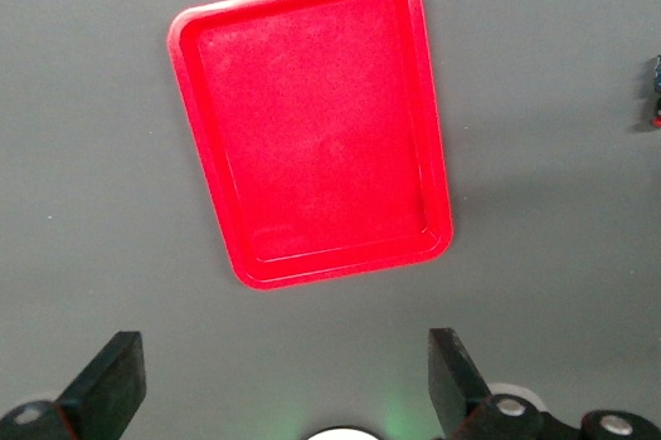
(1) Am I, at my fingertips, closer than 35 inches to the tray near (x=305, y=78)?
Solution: Yep.
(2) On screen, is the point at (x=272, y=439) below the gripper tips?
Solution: Yep.
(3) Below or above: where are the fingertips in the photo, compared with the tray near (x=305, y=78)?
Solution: Below.
